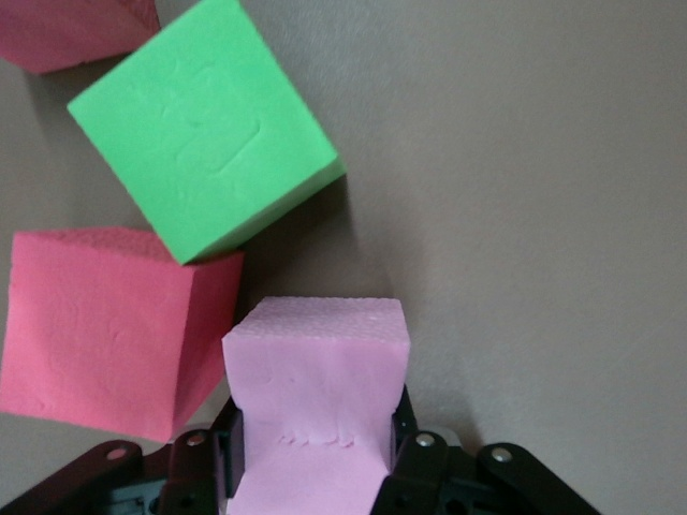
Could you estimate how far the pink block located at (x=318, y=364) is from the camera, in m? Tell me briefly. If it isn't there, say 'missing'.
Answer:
Estimated at 0.129 metres.
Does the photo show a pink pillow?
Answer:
no
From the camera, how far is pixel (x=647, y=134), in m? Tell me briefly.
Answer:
It's roughly 0.180 metres from the lens.
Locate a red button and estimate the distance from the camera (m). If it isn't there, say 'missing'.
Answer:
missing
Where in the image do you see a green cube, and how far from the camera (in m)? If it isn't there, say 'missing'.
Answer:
(x=204, y=138), 0.125 metres
